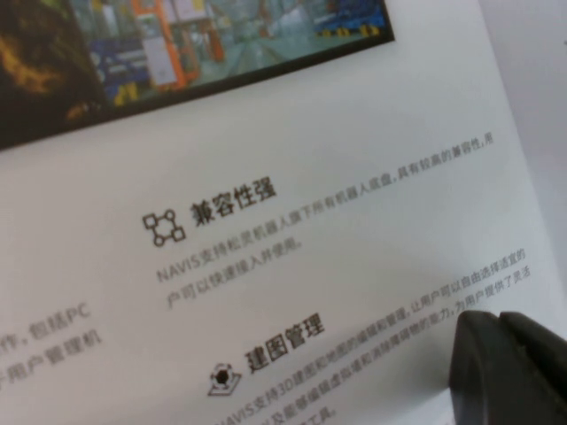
Question: Where along the depth axis is point (124, 336), counting from the camera, in inches? Round it.
Answer: 4 inches

Question: Where along the depth axis is point (508, 248), counting from the camera, in inches? Round it.
Answer: 5 inches

Question: Where along the depth axis is point (283, 250), counting from the camera, in inches? Round it.
Answer: 4 inches

Question: Where along the depth axis is point (230, 93), counting from the camera, in inches? Round it.
Answer: 4 inches

Question: Where along the depth axis is point (281, 252), counting from the camera, in inches? Round it.
Answer: 4 inches

Question: Where along the depth axis is point (176, 175), counting from the camera, in inches? Round it.
Answer: 4 inches

Question: how far away is point (508, 248) from point (230, 93)
Report lengths in inches. Round it.
Answer: 3 inches

Question: What depth does the camera see point (252, 37) at, in inches? Round it.
Answer: 4 inches

